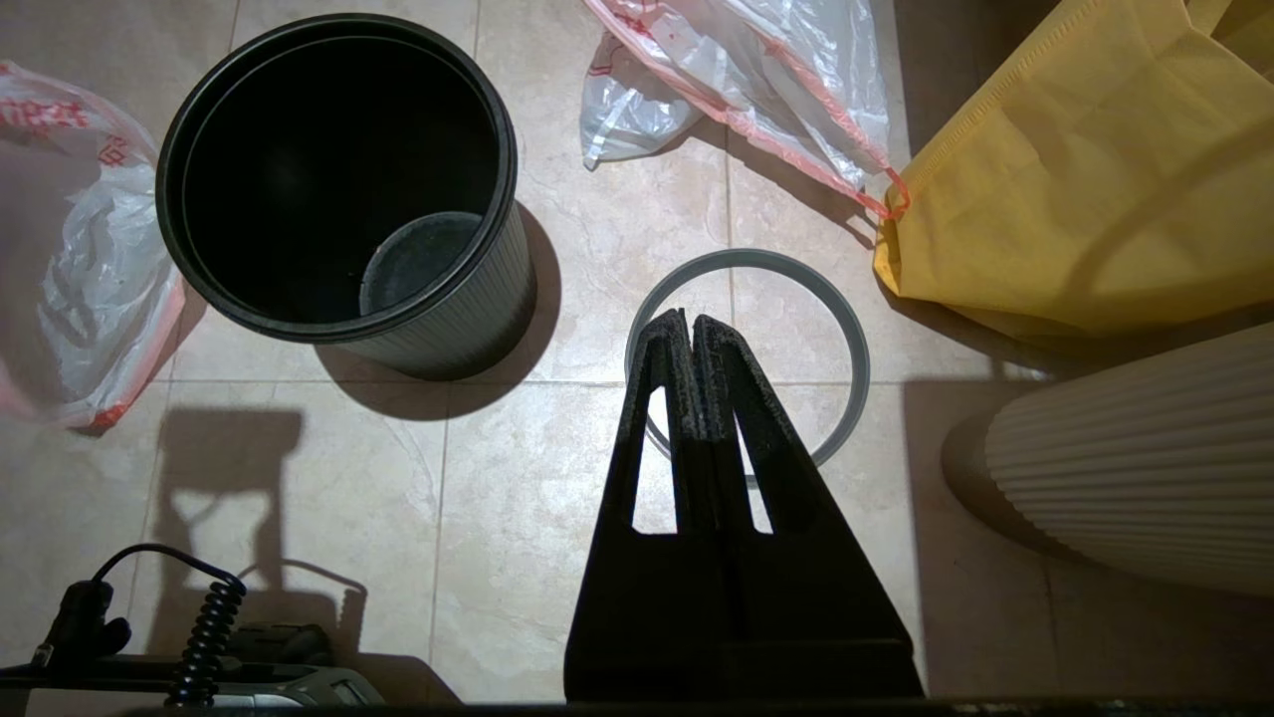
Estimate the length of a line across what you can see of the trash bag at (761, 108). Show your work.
Physical size ≈ 31.9 cm
Opposite edges: (582, 108), (886, 108)
Size in pixels = 886 − 582 = 304 px
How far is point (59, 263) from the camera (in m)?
0.683
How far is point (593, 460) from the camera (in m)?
0.652
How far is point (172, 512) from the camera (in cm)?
64.6
